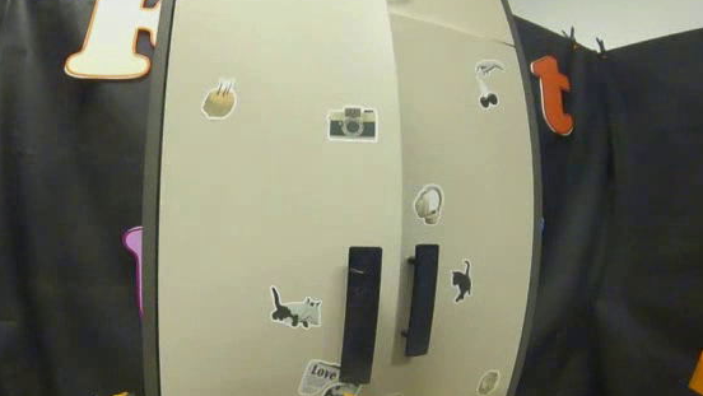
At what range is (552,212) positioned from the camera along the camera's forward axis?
1.032 m

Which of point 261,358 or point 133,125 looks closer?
point 261,358

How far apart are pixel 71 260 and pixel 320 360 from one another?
0.553m

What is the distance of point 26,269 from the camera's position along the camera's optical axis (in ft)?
1.850

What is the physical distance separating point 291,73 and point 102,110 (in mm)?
491

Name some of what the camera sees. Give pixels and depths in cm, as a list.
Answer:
- cabinet (338, 265): 36.6 cm

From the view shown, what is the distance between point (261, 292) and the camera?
364 millimetres

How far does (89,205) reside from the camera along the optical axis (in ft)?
2.087

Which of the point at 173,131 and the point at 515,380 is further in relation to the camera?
the point at 515,380

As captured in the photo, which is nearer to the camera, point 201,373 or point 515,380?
point 201,373

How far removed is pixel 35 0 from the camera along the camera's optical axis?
1.932ft

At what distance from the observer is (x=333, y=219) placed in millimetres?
367

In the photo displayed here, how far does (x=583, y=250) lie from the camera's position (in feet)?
3.542

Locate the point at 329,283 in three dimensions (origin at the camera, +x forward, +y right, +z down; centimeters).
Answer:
(36.5, -1.8, 8.8)

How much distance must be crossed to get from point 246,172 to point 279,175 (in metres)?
0.032

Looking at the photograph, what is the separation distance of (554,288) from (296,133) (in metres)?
0.992

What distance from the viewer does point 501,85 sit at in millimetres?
505

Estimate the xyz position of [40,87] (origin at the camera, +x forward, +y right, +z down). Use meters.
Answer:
(0.591, -0.579, -0.263)
